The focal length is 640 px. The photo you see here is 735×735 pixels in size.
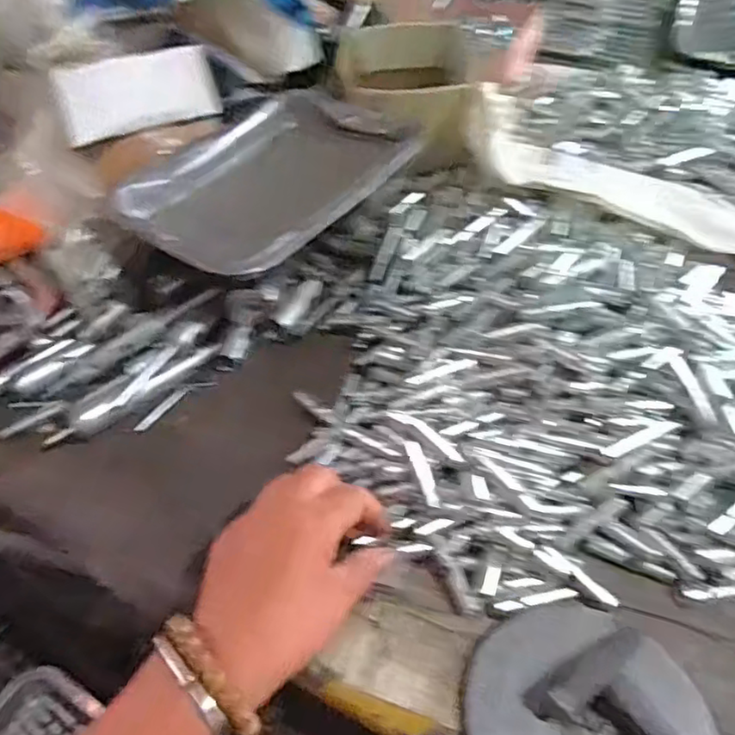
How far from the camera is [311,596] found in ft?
1.132

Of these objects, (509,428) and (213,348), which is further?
(213,348)

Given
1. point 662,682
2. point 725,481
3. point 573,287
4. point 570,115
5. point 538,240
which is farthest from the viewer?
point 570,115

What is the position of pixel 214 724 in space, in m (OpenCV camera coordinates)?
(-0.073, 0.170, 0.295)

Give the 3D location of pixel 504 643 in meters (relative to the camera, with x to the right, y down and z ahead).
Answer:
(0.080, 0.161, 0.372)

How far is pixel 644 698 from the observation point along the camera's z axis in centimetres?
34.9

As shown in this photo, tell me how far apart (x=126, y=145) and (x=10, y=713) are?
60.0cm

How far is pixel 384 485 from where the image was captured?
0.437m

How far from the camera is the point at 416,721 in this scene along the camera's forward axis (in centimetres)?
34.8

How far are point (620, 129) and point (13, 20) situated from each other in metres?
0.625

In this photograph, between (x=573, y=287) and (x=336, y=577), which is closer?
(x=336, y=577)

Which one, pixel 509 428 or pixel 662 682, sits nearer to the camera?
pixel 662 682

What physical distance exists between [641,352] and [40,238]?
46.7 cm

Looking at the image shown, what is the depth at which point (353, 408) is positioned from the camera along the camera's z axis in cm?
50.0

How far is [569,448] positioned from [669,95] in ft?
1.810

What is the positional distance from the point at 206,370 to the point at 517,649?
31.5cm

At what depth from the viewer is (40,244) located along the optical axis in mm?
515

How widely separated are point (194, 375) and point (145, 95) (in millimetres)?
285

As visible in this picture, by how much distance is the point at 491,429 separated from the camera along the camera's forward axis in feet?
1.450

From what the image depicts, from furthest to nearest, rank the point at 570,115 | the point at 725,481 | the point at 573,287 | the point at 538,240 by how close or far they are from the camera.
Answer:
the point at 570,115 → the point at 538,240 → the point at 573,287 → the point at 725,481

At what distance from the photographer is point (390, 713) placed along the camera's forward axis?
0.352m

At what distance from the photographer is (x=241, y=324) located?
54.6 centimetres

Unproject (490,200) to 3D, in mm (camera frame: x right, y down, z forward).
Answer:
(110, -150, 595)
